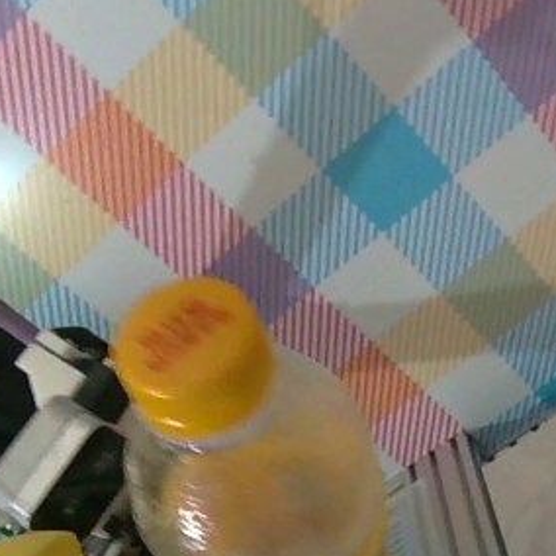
<question>What does the cap measure across? Measure in millimeters.</question>
<answer>29 mm</answer>
<question>Work out how far the cap is from the camera's viewpoint. Measure in millimeters.</question>
<answer>148 mm</answer>
